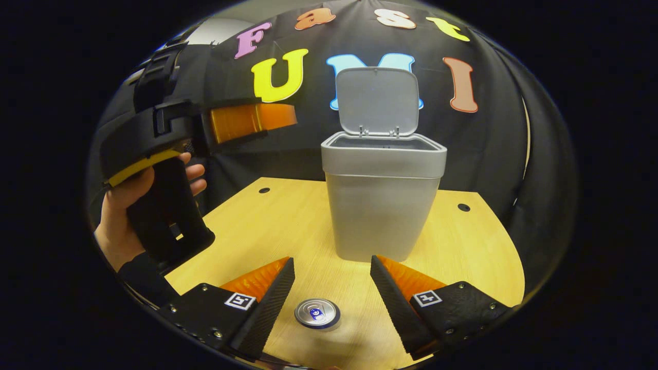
What distance separates the garbage bin located at column 383, row 205 from the camera?
a. 9.5 inches
b. 4.6 inches
c. 2.2 inches
Answer: a.
I want to know how far the spot at pixel column 321, row 69 is from the camera.
a. 37.7 inches
b. 18.5 inches
Answer: b.
Less than 4.1 inches from the camera: is that where the spot at pixel column 348, row 182 is?
a. No
b. Yes
Answer: a.
What's the camera's distance to the spot at pixel column 342, row 113?
a. 26.7 inches
b. 13.7 inches
c. 7.0 inches
d. 52.0 inches
Answer: b.
